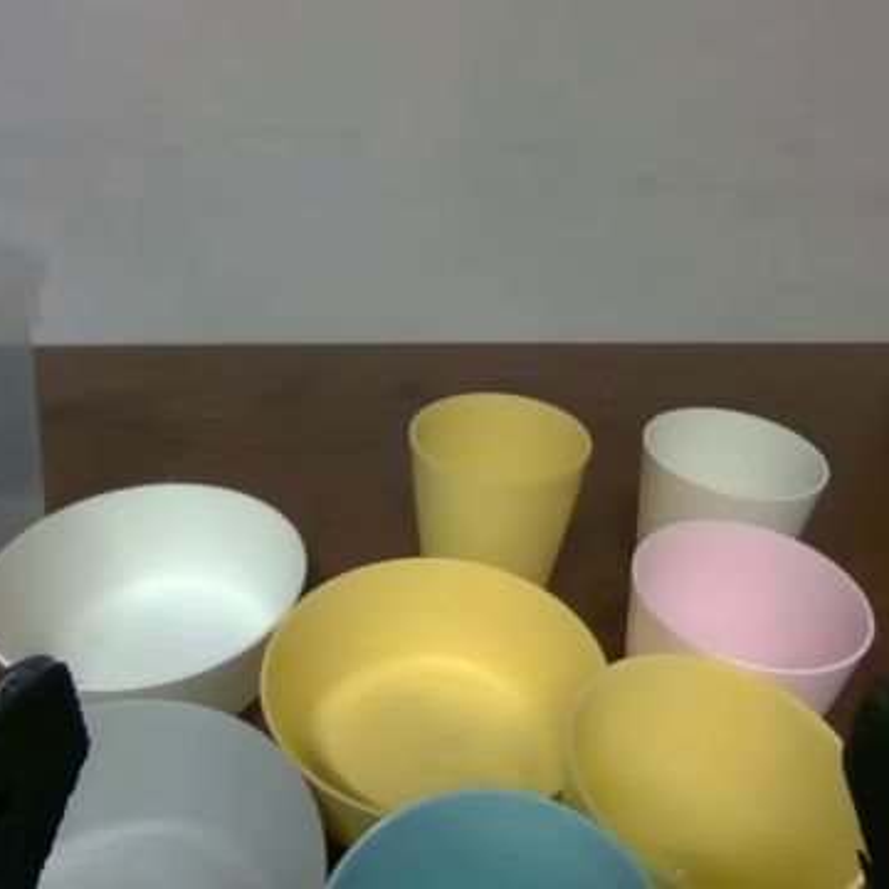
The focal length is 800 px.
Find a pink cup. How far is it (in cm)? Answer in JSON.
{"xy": [747, 601], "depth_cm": 30.6}
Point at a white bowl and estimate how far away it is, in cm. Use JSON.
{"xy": [144, 588], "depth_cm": 35.6}
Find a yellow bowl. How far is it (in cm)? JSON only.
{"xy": [428, 665], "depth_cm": 33.3}
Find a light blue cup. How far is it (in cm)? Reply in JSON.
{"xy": [477, 838], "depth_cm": 19.4}
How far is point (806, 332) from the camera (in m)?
0.689
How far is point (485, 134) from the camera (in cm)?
56.6
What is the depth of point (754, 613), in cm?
30.6
